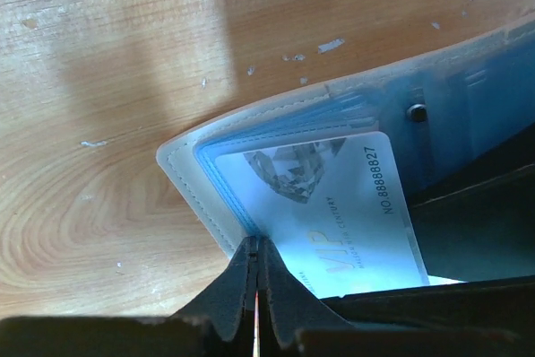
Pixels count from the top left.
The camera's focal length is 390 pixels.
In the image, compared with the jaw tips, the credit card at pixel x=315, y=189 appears higher.
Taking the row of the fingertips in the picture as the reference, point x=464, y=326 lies below it.
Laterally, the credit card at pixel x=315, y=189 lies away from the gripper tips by 0.018 m to the right.
